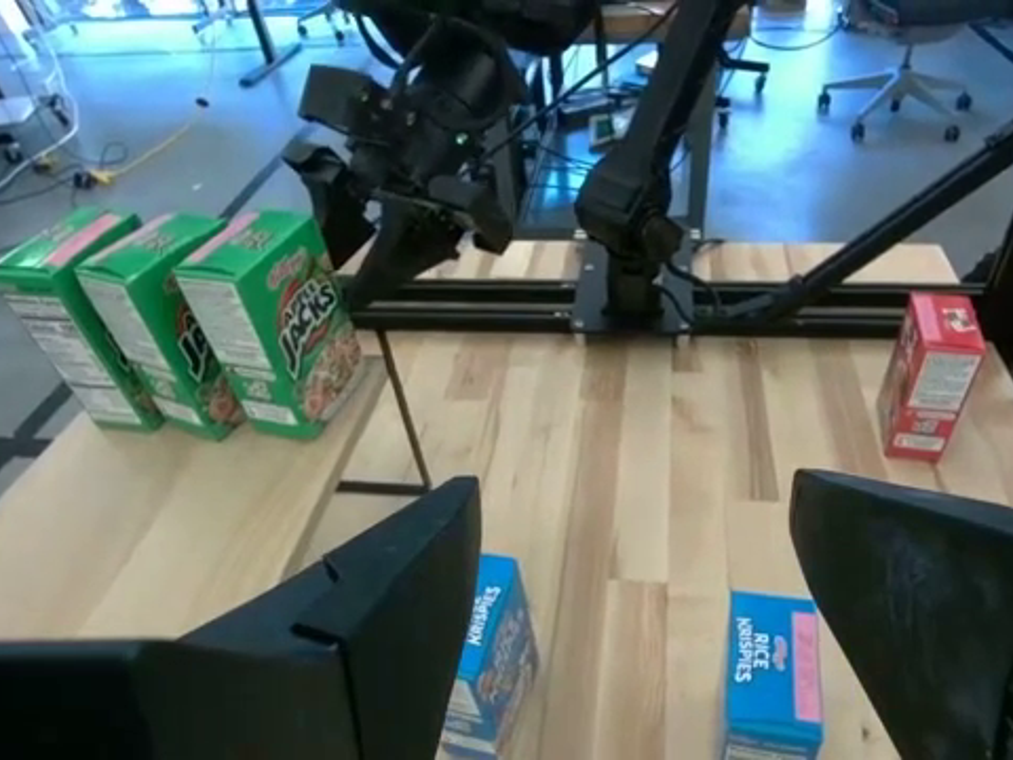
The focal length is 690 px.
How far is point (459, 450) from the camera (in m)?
0.616
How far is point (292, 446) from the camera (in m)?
0.420
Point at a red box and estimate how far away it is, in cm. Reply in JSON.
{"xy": [940, 345], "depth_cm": 50.0}
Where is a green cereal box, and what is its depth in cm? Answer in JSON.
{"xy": [30, 275], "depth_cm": 36.1}
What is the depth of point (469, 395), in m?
0.672
